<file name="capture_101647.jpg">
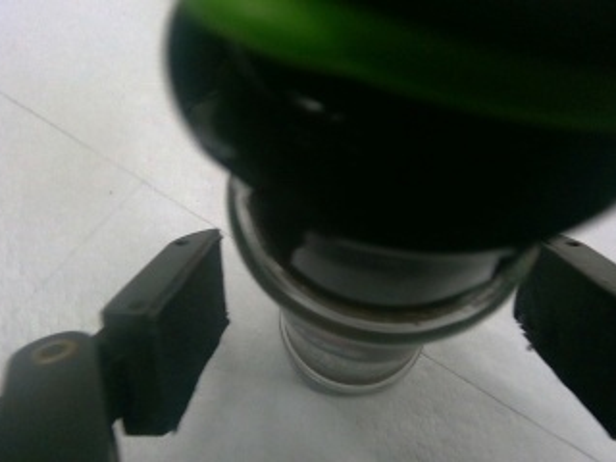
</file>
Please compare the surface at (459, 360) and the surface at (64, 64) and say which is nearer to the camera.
Comparing how far the surface at (459, 360) and the surface at (64, 64) are from the camera, the nearer is the surface at (459, 360).
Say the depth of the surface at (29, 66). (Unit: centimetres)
The distance between the lens and the surface at (29, 66) is 18.1cm.
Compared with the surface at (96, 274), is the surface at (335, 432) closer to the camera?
Yes.
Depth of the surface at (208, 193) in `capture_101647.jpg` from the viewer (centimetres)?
Measured from the camera, the surface at (208, 193) in `capture_101647.jpg` is 15.0cm away.
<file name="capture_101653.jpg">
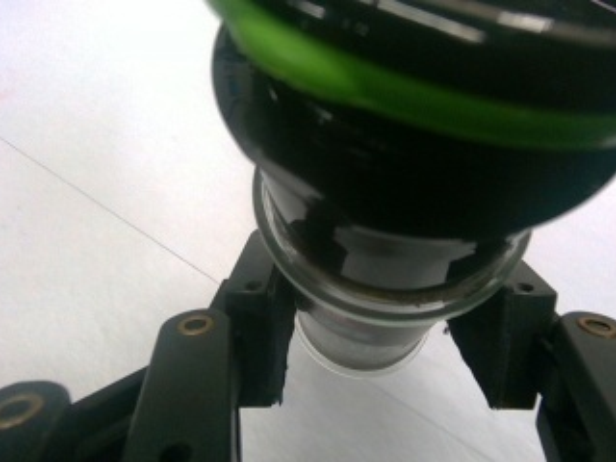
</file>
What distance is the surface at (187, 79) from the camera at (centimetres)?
From the lens, the surface at (187, 79) is about 26.6cm away.
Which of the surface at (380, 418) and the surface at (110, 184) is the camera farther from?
Comparing the surface at (380, 418) with the surface at (110, 184), the object at greater depth is the surface at (110, 184).
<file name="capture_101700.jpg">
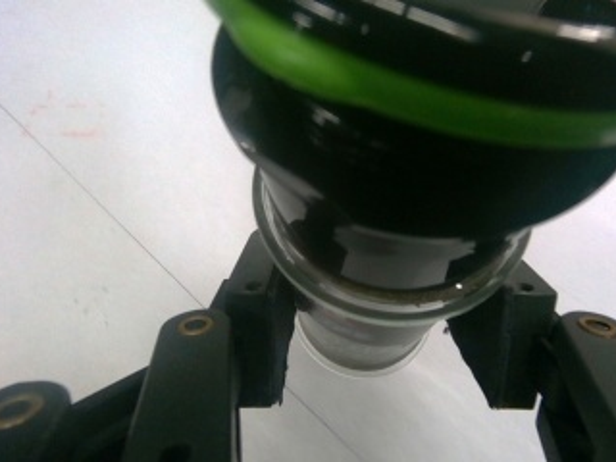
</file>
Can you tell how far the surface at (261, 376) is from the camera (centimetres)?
The surface at (261, 376) is at a depth of 7.4cm.
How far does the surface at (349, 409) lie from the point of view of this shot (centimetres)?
Judging by eye, the surface at (349, 409) is 16.1cm from the camera.
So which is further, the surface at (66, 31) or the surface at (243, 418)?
Between the surface at (66, 31) and the surface at (243, 418), the more distant from the lens is the surface at (66, 31).
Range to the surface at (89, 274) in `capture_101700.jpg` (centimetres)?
The surface at (89, 274) in `capture_101700.jpg` sits 19.9cm from the camera.
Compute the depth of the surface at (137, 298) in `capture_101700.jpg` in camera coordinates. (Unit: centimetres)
The surface at (137, 298) in `capture_101700.jpg` appears at a camera distance of 19.1cm.
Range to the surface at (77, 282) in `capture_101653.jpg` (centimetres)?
The camera depth at the surface at (77, 282) in `capture_101653.jpg` is 20.1cm.
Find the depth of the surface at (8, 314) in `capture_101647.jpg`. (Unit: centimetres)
Measured from the camera, the surface at (8, 314) in `capture_101647.jpg` is 13.3cm away.
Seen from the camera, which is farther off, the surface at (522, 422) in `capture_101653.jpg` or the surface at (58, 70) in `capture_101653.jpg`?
From the camera's viewpoint, the farther of the surface at (522, 422) in `capture_101653.jpg` and the surface at (58, 70) in `capture_101653.jpg` is the surface at (58, 70) in `capture_101653.jpg`.
